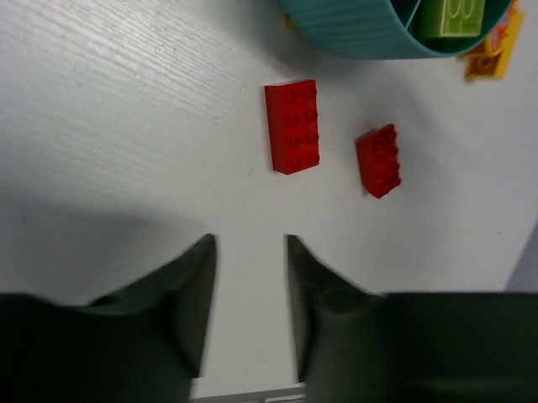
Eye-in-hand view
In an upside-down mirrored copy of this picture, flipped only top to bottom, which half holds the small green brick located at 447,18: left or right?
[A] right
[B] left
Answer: A
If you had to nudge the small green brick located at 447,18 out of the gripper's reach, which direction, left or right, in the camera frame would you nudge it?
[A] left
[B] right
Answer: B
